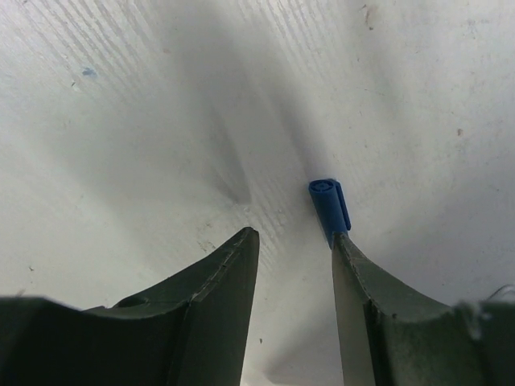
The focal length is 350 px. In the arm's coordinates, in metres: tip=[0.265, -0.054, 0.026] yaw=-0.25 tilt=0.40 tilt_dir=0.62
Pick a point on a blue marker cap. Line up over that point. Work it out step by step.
Blue marker cap: pixel (324, 188)
Spot straight below the gripper: (283, 212)
Gap right in the picture ≈ 0.018 m
Gap up in the picture ≈ 0.014 m
Picture right, in the arm's axes = (cos(yaw), sin(yaw)) = (cos(-0.25), sin(-0.25)) = (0.969, -0.247)
Picture up, in the arm's axes = (-sin(yaw), cos(yaw)) = (0.247, 0.969)
Move = gap right * picture right + gap up * picture up = 0.018 * (0.969, -0.247) + 0.014 * (0.247, 0.969) = (0.021, 0.009) m
Goal = tip + move = (0.265, -0.054) + (0.021, 0.009) = (0.286, -0.045) m
Length of the move = sqrt(0.021^2 + 0.009^2) = 0.023 m
Lined up to begin with (within 0.02 m)? 0.023 >= 0.02, so no
